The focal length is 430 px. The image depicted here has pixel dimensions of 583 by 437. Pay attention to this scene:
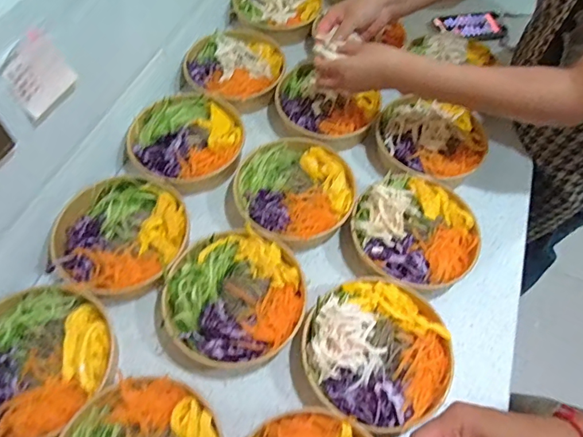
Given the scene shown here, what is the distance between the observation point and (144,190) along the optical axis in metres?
0.609

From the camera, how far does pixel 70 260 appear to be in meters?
0.559

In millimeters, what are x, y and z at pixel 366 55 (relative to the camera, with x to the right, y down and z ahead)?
(101, -218, 576)

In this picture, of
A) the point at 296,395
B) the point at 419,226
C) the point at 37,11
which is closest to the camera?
the point at 37,11

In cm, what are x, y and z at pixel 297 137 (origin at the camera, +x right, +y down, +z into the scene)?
(1.0, -12.6, 67.7)

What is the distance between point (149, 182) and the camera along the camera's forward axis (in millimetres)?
619

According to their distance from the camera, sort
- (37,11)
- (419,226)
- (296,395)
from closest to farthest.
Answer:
(37,11) → (296,395) → (419,226)

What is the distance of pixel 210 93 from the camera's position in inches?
28.28

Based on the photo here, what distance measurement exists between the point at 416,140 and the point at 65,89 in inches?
19.41

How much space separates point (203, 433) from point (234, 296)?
6.01 inches

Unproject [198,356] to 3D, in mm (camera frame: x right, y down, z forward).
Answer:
(-107, 160, 507)

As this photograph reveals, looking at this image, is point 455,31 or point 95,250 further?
point 455,31

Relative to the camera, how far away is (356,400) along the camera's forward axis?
1.612 feet

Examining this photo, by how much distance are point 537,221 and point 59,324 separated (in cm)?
79.5

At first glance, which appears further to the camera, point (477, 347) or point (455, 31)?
point (455, 31)

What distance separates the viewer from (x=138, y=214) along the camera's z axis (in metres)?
0.607

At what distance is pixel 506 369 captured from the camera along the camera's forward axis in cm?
54.6

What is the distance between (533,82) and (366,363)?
39.0 cm

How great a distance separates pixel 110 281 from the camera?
0.547 meters

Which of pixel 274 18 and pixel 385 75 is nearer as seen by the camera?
pixel 385 75

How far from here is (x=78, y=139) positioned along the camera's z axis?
1.983 feet

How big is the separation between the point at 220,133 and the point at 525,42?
20.48 inches

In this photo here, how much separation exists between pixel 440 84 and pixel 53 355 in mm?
577
